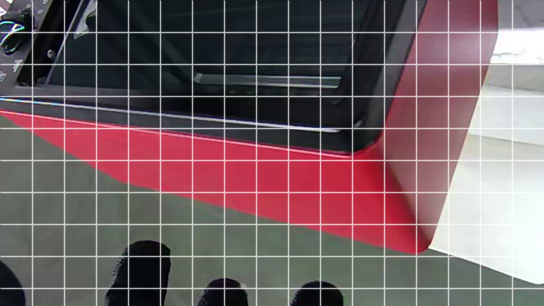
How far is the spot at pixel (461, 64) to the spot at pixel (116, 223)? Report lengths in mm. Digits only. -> 579
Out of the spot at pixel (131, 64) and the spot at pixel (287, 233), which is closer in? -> spot at pixel (131, 64)
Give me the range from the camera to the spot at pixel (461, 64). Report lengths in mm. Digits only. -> 292
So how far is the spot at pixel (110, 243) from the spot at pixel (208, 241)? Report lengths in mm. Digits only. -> 175
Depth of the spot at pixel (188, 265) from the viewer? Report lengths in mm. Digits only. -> 650
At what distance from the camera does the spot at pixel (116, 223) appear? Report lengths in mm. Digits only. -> 709
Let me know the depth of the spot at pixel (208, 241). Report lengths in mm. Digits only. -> 657
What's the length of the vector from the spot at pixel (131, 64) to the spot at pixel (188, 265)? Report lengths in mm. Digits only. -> 355
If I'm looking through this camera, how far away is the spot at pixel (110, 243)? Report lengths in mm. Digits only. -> 694
